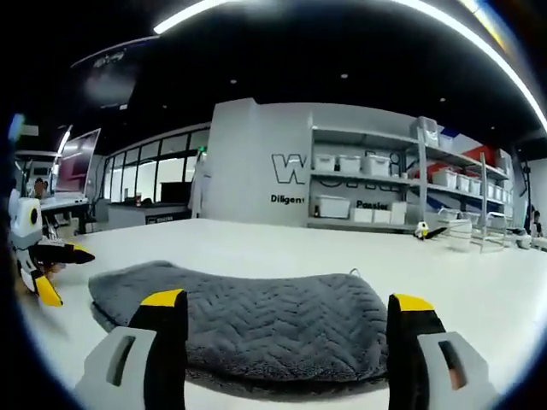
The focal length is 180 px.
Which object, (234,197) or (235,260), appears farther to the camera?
(234,197)

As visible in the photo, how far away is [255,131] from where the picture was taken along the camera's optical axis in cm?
270.8

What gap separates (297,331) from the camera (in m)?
0.141

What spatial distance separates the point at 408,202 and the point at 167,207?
3577 mm

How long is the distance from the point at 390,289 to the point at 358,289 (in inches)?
5.46

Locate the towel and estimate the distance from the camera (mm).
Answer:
[248,329], 145 mm

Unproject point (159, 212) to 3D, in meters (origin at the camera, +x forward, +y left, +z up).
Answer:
(2.020, 1.686, 0.023)

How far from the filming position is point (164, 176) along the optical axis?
144.72 inches

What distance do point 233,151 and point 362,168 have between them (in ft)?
6.315

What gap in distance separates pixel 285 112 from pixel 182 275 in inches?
117.11

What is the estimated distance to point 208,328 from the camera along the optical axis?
138 mm

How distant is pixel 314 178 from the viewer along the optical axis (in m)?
2.592

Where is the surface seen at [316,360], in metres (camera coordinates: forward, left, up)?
(0.103, -0.025, -0.112)

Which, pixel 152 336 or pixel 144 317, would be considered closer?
pixel 144 317

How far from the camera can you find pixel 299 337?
13.3 centimetres

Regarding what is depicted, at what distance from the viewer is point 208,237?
62.2 centimetres

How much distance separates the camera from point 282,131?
2659 mm

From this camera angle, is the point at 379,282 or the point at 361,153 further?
the point at 361,153
